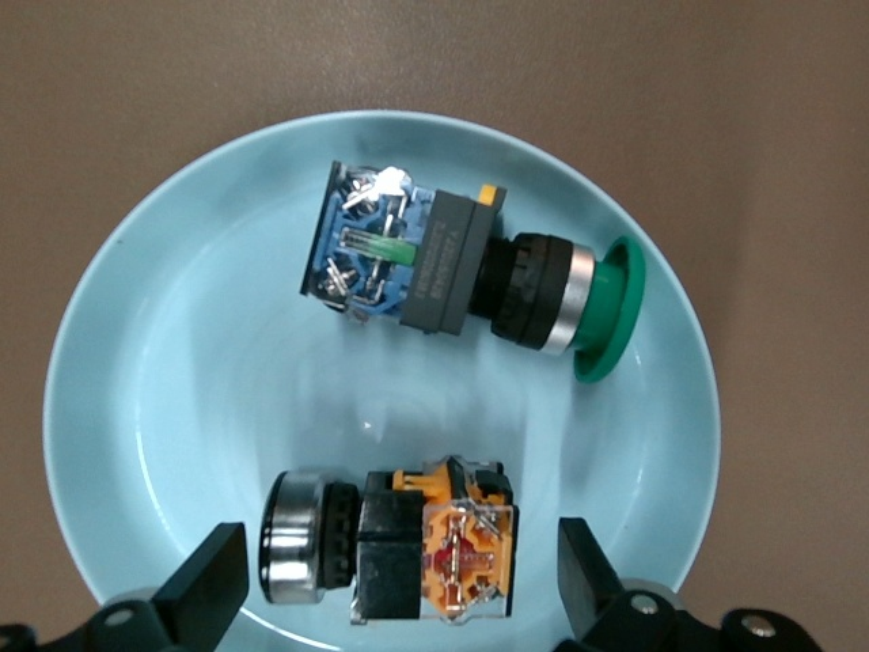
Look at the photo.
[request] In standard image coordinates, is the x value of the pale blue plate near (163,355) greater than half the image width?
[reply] no
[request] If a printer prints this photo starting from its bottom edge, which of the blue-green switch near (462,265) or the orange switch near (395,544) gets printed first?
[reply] the orange switch
